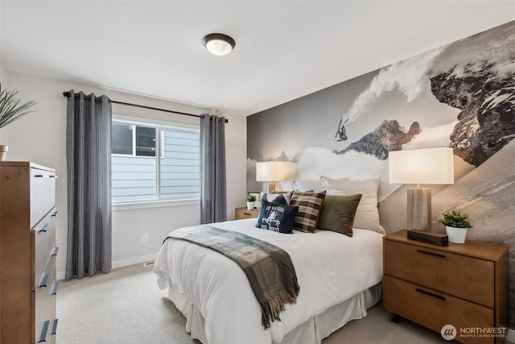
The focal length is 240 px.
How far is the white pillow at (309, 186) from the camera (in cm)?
309.0
